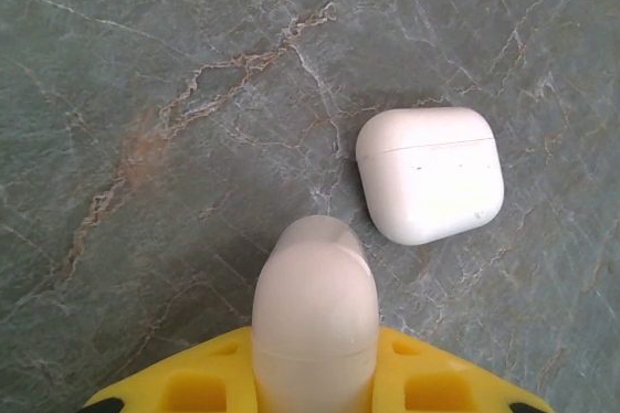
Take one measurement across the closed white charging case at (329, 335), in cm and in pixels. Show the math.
True size ≈ 1.9 cm
Edges: (252, 335), (377, 335)
Apparent size = 377 − 252 = 125 px
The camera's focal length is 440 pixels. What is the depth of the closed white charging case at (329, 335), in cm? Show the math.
Depth = focal length × true size / apparent size = 440 × 1.9 / 125 = 6.7 cm
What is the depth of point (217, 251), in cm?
11.5
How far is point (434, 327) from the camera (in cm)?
15.3
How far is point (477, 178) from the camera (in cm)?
14.9
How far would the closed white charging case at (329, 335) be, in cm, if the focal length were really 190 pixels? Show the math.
Depth = focal length × true size / apparent size = 190 × 1.9 / 125 = 2.9 cm
